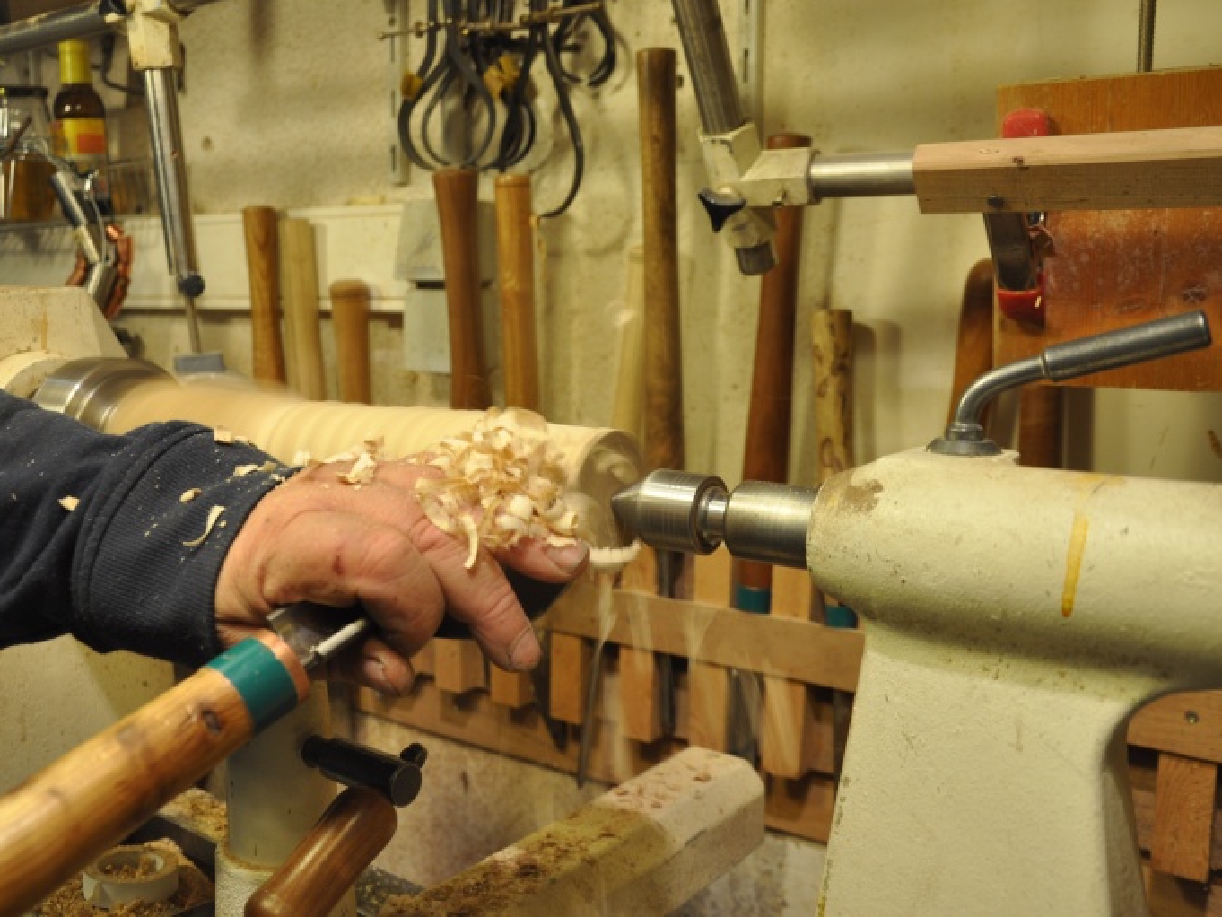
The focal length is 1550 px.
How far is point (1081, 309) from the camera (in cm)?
94.8
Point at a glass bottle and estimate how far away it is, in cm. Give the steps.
Location: (81, 119)
Endpoints: (65, 40), (103, 210)
Size in pixels = √((103 − 65)² + (210 − 40)²) = 174 px
Real size ≈ 16.6 cm
Distance from the camera = focal length × real size ÷ size in pixels = 1550 × 16.6 ÷ 174 = 147.9 cm
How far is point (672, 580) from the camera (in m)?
1.22
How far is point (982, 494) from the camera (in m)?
0.69
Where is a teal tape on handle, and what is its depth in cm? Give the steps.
Location: (257, 681)
Endpoints: (230, 648), (286, 713)
Size in pixels = √((286 − 230)² + (713 − 648)²) = 86 px
Real size ≈ 3.6 cm
Distance from the camera = focal length × real size ÷ size in pixels = 1550 × 3.6 ÷ 86 = 64.9 cm
